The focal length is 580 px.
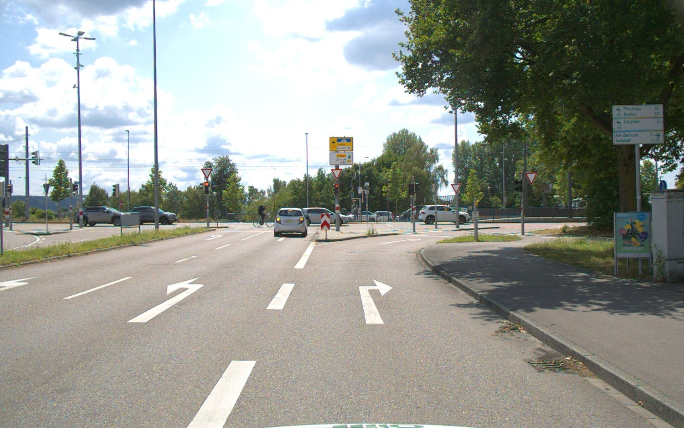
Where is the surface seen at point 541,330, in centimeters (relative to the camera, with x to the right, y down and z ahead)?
(243, 143, 721)

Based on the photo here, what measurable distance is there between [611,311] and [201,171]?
1404 inches

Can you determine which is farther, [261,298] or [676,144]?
[676,144]

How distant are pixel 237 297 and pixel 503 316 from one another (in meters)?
4.39

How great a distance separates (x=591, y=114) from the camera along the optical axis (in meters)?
15.8

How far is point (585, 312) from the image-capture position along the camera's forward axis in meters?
7.79

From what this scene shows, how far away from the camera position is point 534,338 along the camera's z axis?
7.03 meters

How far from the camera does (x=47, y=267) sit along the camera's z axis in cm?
1405

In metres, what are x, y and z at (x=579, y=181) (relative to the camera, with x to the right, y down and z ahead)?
(14.81, -1.80, 36.82)

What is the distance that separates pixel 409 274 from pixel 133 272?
6.42 m

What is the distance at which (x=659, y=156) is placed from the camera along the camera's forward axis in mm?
34212

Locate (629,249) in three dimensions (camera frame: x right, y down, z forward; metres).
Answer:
(5.69, 0.74, 11.61)

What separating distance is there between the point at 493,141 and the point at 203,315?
51.5 feet

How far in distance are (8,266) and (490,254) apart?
41.8ft

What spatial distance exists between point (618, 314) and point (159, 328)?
5990mm

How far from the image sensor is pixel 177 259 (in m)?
16.7

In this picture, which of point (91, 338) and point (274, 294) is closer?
point (91, 338)

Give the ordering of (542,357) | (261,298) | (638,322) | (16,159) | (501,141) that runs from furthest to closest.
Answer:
1. (16,159)
2. (501,141)
3. (261,298)
4. (638,322)
5. (542,357)

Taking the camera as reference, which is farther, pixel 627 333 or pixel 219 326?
pixel 219 326

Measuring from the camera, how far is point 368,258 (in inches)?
703

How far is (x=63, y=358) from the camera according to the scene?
5.79m

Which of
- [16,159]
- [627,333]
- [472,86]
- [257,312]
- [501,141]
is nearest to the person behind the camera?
[627,333]

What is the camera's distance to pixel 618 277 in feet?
36.3
